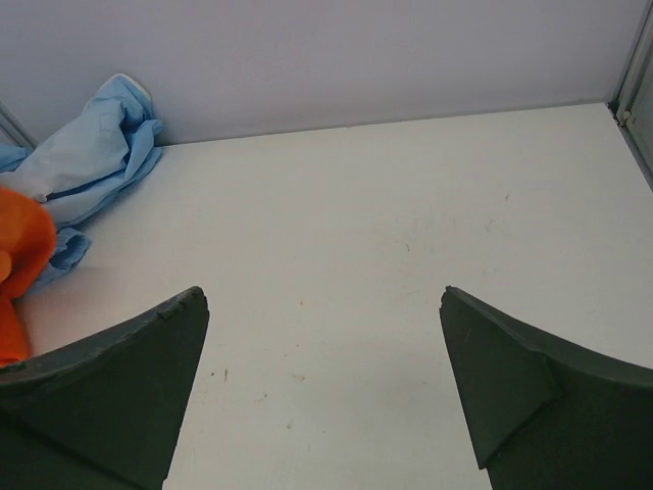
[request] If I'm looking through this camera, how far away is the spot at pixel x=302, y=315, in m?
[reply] 0.468
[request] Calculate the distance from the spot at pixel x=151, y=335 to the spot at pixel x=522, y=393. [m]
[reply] 0.090
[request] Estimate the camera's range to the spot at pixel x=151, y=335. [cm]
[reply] 10.0
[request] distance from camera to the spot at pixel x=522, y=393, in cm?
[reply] 8.8
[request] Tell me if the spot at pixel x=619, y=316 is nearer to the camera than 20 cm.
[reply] No
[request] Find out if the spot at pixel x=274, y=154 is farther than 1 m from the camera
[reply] No
